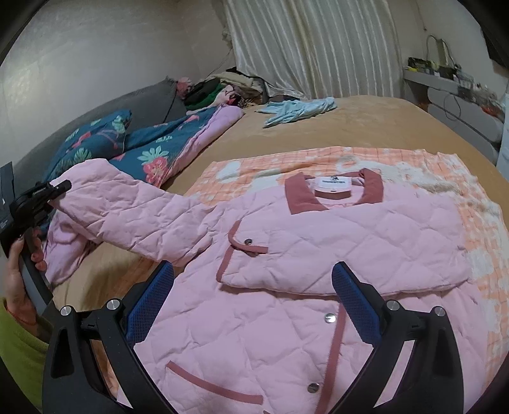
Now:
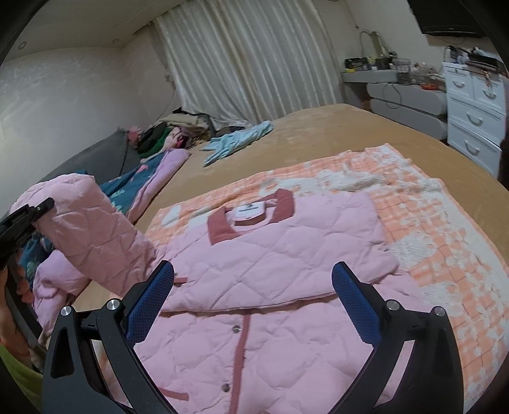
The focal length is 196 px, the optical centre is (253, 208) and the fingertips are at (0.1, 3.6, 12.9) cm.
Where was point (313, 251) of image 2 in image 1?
[412, 243]
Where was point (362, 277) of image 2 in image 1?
[451, 279]
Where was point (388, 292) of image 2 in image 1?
[465, 297]
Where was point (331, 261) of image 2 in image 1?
[428, 257]
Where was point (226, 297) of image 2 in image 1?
[326, 280]
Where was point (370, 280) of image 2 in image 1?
[455, 283]
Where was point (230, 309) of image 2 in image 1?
[329, 294]
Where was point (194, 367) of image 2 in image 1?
[274, 362]
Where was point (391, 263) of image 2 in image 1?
[469, 271]
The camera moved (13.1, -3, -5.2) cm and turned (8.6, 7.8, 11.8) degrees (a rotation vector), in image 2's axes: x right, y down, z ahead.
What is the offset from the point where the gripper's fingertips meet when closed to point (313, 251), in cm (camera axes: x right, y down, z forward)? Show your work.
Match in image 1: (412, 243)
Lens distortion: too large to triangulate
Depth by eye: about 30.4 cm
Right of the camera: about 9.9 cm
Down from the camera: about 7.0 cm
Offset = (right, down, depth) - fingertips = (9.9, 7.0, 30.4) - (0.1, 3.6, 12.9) = (9.8, 3.4, 17.5) cm
Between the fingers? no
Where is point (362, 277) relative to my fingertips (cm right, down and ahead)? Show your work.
Match in image 1: (451, 279)
Lens distortion: too large to triangulate
Depth by eye: about 23.4 cm
Right of the camera: about 15.6 cm
Down from the camera: about 9.8 cm
Offset = (right, down, depth) - fingertips = (15.6, 9.8, 23.4) - (0.1, 3.6, 12.9) = (15.5, 6.2, 10.5) cm
Between the fingers? no
